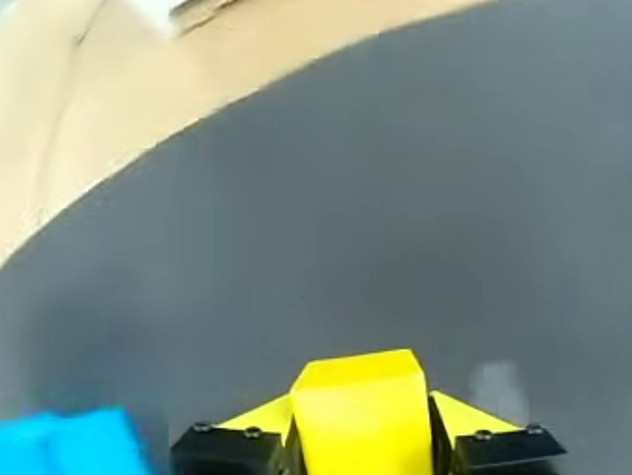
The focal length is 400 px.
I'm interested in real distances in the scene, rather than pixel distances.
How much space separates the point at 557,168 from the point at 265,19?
120.4cm

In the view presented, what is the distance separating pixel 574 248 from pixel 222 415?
0.241 meters

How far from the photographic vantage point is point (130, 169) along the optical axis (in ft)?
0.911

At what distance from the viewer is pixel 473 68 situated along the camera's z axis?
0.746 feet

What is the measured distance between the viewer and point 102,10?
1.397 meters

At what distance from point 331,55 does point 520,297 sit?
0.656 ft

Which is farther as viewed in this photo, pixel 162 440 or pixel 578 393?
pixel 162 440

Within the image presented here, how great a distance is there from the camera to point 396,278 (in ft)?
0.718

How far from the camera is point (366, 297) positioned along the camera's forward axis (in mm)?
221

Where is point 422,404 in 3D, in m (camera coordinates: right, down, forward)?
(0.027, 0.044, 0.094)

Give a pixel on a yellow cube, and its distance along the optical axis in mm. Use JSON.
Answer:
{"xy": [361, 427], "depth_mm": 95}

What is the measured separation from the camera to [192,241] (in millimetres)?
254

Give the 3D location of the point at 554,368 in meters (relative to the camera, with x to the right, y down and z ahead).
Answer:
(0.135, 0.076, 0.188)

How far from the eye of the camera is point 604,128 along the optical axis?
0.656ft

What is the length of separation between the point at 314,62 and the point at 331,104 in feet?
0.124

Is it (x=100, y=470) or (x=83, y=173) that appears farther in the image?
(x=83, y=173)

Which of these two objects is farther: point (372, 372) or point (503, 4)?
point (503, 4)

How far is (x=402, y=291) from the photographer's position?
0.217m
